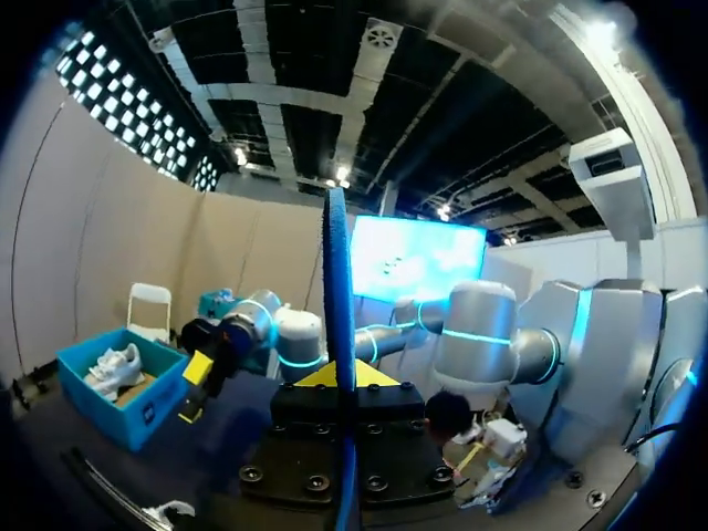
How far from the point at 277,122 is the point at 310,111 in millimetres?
1070

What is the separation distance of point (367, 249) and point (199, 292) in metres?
1.91

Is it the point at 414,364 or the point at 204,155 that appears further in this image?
the point at 204,155

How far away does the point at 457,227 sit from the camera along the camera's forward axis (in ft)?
4.80

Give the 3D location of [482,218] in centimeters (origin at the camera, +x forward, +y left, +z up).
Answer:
(685.3, -439.8, 176.5)

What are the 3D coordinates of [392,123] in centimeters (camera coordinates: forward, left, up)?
(443.7, -90.2, 330.3)

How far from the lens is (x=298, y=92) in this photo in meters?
3.82

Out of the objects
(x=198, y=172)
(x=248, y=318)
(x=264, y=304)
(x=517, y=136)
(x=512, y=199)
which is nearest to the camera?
(x=248, y=318)

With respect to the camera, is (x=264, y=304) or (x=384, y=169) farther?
(x=384, y=169)

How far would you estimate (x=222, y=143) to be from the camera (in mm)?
5968

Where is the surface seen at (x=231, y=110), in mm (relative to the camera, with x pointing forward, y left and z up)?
(4579, 3228, 4331)

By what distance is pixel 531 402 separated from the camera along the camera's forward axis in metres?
0.36

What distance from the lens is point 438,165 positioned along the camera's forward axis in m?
5.41

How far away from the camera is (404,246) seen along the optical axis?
1.66 meters

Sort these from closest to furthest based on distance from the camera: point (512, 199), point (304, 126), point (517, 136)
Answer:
point (517, 136) → point (304, 126) → point (512, 199)

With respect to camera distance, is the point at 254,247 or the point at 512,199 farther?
the point at 512,199

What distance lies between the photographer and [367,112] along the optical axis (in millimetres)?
4253

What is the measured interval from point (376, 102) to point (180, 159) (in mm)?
5862

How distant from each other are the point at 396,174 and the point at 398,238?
210.34 inches

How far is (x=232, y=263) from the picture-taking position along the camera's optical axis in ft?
7.34

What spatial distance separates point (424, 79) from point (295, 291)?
13.915 ft

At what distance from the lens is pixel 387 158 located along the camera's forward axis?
225.59 inches

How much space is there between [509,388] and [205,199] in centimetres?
310.5
